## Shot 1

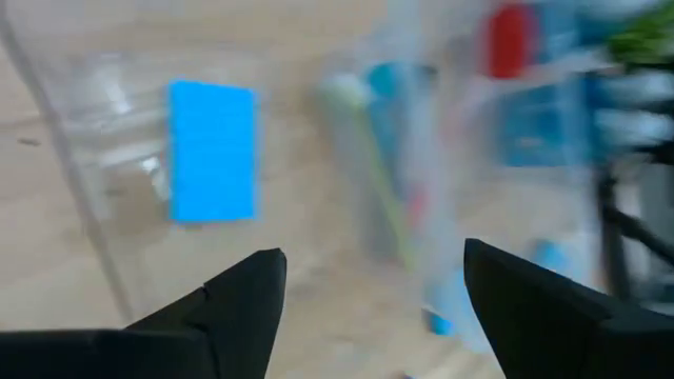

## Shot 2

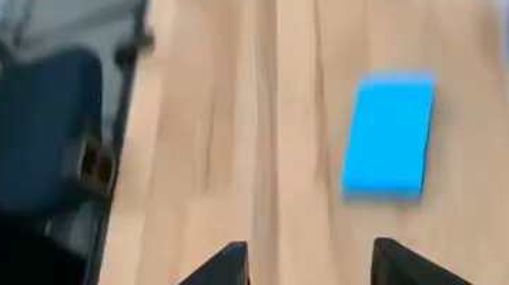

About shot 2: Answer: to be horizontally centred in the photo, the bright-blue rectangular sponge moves left.
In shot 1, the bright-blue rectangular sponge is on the left.
